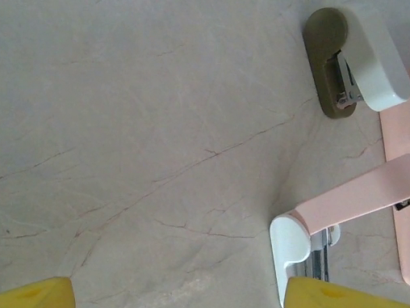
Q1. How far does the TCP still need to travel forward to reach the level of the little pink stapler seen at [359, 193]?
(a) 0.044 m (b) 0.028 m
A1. a

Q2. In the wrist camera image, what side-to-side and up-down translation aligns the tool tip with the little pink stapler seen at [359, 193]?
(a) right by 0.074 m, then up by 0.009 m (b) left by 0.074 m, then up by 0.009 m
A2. a

